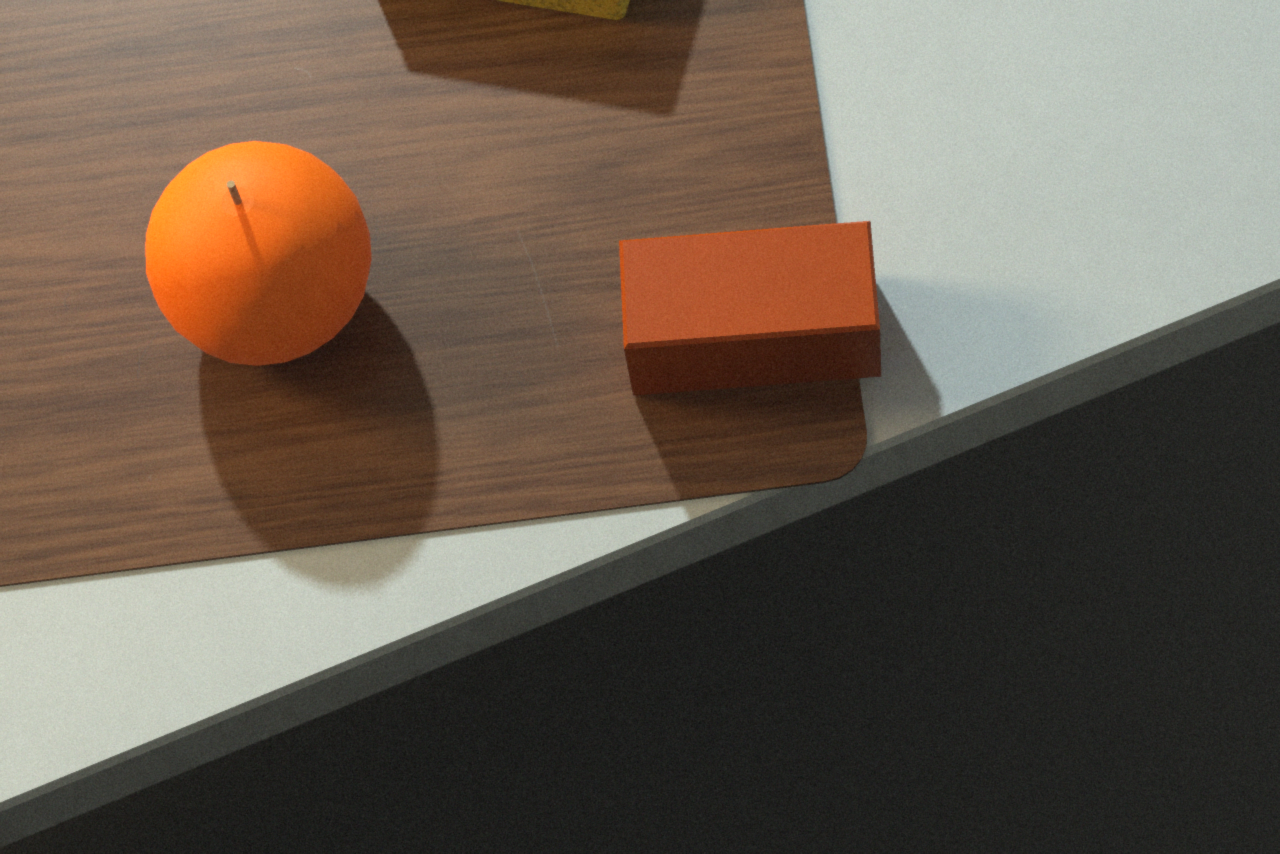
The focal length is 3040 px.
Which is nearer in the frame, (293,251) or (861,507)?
(293,251)

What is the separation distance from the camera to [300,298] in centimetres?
90.3

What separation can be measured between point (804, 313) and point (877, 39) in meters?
0.126

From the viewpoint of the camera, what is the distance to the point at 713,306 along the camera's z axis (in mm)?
905

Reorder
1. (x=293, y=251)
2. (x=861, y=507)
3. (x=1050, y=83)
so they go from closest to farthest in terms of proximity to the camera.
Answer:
(x=293, y=251) → (x=1050, y=83) → (x=861, y=507)

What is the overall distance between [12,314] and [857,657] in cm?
85.6

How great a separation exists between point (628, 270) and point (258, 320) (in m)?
0.112

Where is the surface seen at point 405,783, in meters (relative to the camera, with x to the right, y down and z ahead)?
(-0.133, 0.203, 1.728)

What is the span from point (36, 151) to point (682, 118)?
21.1 centimetres

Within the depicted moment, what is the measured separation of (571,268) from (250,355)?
107 millimetres

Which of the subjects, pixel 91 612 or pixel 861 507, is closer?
pixel 91 612

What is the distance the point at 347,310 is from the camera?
92.0 centimetres

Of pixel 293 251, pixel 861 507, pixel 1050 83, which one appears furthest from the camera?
pixel 861 507

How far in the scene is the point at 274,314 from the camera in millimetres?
902

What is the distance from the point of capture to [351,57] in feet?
3.266

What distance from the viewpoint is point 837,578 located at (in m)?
1.761

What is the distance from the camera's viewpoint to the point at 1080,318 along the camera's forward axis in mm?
932

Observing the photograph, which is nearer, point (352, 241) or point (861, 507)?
point (352, 241)

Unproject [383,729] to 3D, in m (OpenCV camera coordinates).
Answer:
(-0.147, 0.174, 1.744)

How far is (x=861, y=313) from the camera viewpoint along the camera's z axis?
0.900 metres

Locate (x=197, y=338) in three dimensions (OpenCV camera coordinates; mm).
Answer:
(-133, -27, 915)

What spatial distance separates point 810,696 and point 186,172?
0.878m

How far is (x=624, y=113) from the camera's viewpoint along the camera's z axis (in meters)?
0.977
